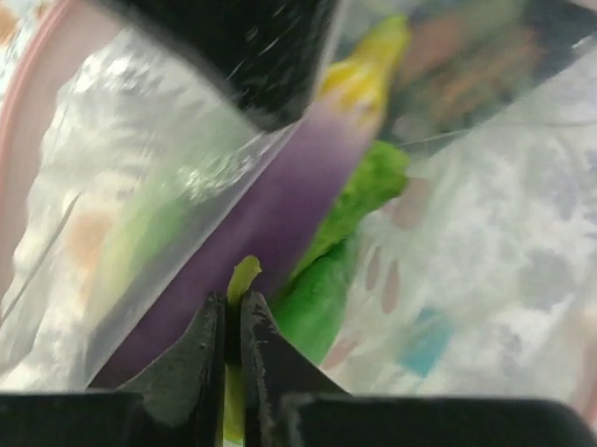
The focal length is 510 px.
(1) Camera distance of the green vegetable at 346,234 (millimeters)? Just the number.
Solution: 178
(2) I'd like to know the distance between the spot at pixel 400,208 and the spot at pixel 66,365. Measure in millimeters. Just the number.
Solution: 290
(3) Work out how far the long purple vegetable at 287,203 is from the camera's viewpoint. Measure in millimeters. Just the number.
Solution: 160
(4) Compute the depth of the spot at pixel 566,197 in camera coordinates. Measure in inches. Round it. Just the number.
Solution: 19
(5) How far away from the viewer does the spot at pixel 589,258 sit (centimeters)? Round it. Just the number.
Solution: 49
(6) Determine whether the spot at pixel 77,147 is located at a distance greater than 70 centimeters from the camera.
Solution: No
